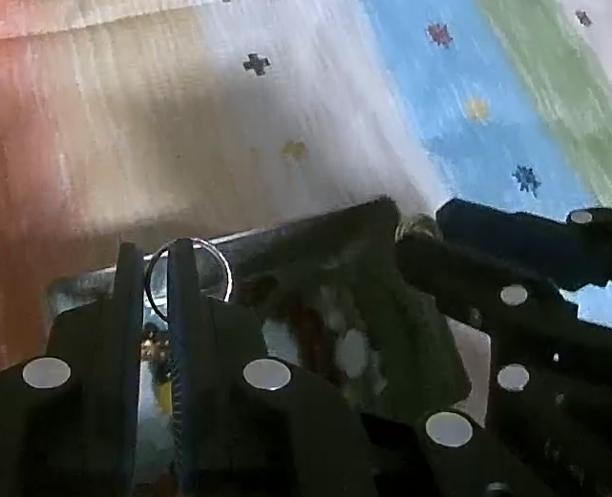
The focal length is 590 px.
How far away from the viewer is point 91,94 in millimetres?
284

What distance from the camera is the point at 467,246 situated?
17.8cm

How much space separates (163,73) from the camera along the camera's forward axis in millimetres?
304

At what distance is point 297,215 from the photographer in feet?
0.979

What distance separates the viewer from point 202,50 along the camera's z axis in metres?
0.316

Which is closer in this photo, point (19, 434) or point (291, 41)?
point (19, 434)

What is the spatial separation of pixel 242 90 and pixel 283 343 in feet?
0.463

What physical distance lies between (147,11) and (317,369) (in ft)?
0.725

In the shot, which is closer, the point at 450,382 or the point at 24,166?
the point at 450,382

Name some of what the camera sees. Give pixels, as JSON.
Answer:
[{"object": "thin silver ring", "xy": [213, 265]}, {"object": "shiny rectangular tray", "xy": [74, 289]}]

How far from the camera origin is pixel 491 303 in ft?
0.467

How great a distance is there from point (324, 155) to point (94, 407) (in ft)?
0.826

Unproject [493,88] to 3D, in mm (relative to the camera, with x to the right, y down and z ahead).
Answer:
(132, -101, 378)

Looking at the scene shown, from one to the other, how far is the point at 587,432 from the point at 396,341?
15.2 cm

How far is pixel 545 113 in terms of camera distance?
38.8 centimetres

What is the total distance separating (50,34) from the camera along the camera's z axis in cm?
28.9

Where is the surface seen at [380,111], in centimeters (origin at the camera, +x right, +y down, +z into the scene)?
(4.5, -7.8, 33.7)

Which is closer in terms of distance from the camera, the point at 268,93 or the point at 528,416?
the point at 528,416
